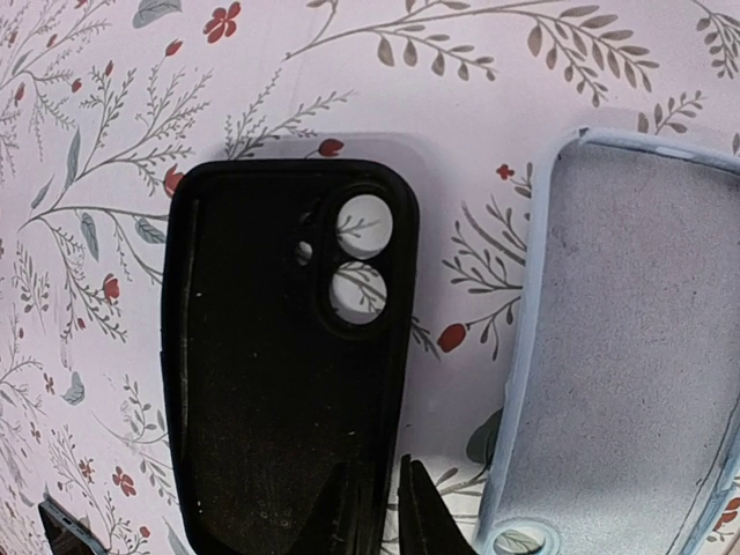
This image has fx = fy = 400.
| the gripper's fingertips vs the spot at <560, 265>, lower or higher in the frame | lower |
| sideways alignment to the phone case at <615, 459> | right: 7 centimeters |
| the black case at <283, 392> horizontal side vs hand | left |
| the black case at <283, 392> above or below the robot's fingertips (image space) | above |
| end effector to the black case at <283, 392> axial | 2 centimeters |
